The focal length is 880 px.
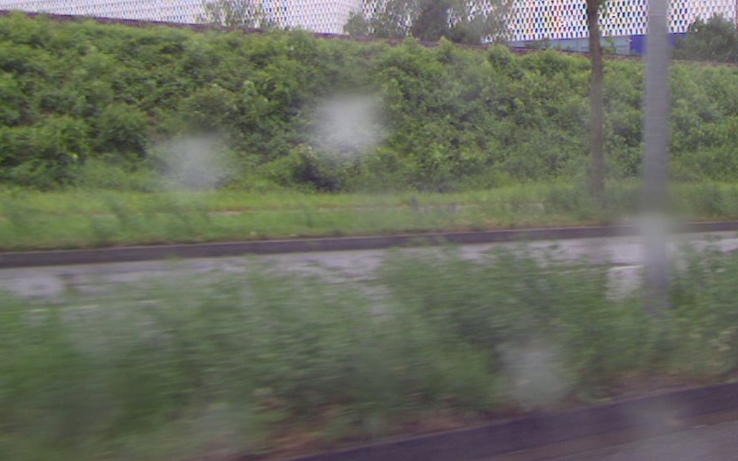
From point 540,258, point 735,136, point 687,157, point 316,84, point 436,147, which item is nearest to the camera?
point 540,258

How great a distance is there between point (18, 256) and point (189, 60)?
66.1 ft

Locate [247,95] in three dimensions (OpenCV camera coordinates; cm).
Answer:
(-390, -428, 2896)

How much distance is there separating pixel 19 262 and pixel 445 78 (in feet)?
79.1

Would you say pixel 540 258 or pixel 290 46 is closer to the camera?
pixel 540 258

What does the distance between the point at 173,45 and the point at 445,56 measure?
10872 mm

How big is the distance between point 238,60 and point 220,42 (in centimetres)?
122

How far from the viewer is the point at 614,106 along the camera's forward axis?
3440 cm

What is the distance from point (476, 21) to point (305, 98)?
4445 cm

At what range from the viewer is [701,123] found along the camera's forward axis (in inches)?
1384

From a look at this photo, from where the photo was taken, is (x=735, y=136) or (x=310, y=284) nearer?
(x=310, y=284)

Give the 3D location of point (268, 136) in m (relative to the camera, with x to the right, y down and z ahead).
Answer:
(-3.10, -2.89, 27.92)

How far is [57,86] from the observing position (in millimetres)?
27223

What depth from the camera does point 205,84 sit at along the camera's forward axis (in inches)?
1104

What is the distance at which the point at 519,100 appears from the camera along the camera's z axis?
3264 cm

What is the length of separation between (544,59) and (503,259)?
32.9 meters

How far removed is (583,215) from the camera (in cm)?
1490

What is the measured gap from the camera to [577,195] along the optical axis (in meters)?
15.6

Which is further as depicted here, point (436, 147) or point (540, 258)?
point (436, 147)

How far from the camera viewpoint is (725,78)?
134 ft

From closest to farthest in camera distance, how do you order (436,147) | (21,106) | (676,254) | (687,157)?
(676,254)
(21,106)
(436,147)
(687,157)

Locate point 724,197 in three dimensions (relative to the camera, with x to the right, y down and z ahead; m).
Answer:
(6.99, -0.60, 16.59)

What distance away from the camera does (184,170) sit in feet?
82.7
